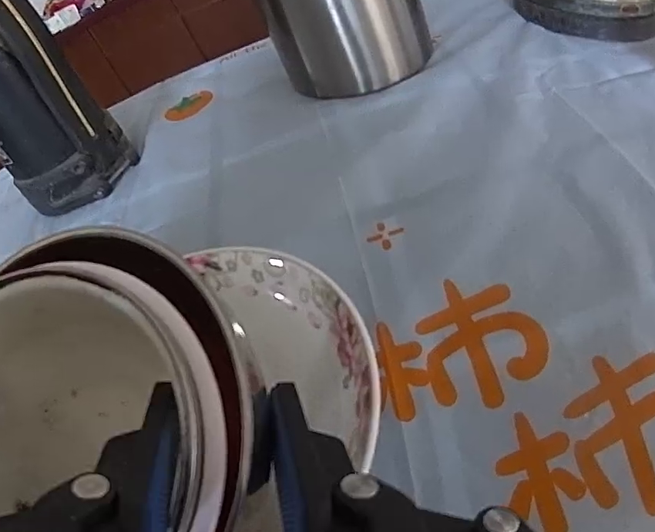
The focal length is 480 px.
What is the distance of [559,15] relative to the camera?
326 millimetres

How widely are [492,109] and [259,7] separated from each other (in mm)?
196

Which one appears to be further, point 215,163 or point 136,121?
point 136,121

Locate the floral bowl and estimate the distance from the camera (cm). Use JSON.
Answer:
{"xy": [302, 321], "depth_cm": 18.4}

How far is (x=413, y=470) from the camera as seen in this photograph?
0.16 m

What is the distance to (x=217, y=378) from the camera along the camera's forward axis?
0.337ft

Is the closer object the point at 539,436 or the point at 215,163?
the point at 539,436

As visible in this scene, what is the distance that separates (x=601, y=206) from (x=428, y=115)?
5.31 inches

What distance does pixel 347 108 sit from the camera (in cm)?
33.9

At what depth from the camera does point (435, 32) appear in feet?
1.26

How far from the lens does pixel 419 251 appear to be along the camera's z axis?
231 mm

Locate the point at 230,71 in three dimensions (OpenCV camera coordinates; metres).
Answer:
(-0.095, -0.207, 0.464)

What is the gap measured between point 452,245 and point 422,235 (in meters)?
0.02

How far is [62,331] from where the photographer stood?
12.6 centimetres

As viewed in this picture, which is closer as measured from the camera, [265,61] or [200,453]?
[200,453]

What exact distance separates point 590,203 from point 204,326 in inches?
8.05

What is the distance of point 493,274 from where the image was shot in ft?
0.69

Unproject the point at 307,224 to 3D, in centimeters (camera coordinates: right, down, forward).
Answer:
(-1.1, -2.3, 26.7)
